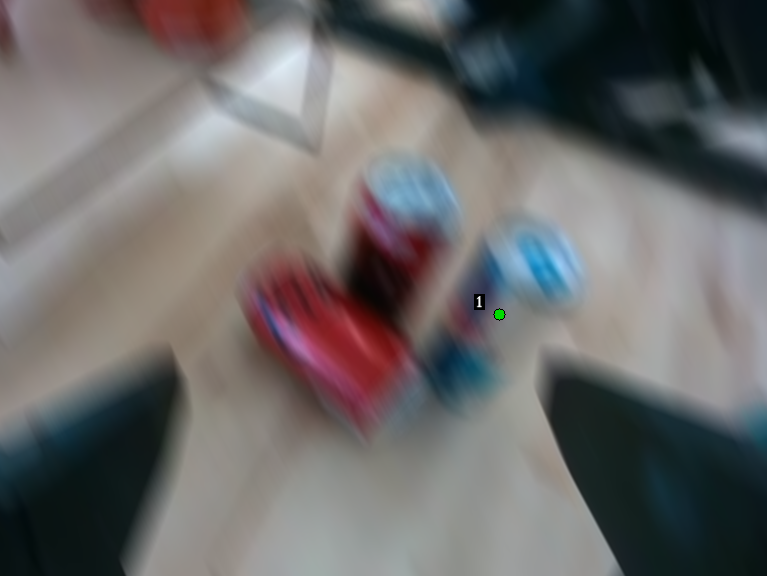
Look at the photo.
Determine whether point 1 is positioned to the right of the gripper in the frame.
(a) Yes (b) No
a
